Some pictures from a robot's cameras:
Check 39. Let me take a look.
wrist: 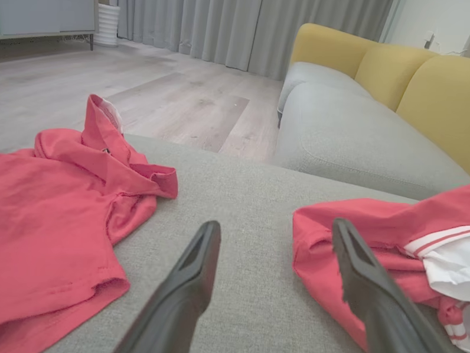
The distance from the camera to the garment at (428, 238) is 250 millimetres.
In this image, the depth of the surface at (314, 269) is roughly 239 millimetres.
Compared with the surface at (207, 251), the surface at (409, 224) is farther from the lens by 172 millimetres.
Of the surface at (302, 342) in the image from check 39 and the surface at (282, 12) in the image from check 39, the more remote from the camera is the surface at (282, 12) in the image from check 39.
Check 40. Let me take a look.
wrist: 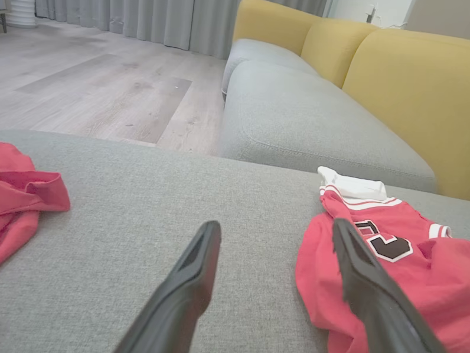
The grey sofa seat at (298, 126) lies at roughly 720 millimetres from the camera.
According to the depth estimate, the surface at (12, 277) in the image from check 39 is 218 millimetres from the camera.
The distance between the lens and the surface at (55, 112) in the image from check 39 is 1480 millimetres.
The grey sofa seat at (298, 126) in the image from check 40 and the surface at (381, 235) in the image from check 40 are 502 millimetres apart.
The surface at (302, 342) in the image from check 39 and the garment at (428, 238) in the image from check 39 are 156 millimetres apart.
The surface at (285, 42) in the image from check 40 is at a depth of 2694 millimetres.
